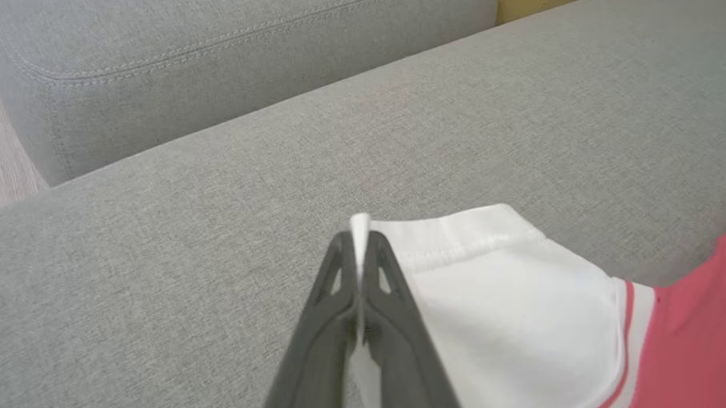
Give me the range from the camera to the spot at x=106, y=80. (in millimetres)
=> 310 mm
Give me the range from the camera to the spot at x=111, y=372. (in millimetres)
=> 159 mm
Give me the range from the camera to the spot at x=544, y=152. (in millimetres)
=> 245 mm
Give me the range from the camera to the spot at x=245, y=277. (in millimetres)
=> 186 mm
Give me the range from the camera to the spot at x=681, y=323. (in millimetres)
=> 179 mm
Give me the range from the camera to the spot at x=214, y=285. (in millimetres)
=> 183 mm
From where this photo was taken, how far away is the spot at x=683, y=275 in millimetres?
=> 205 mm
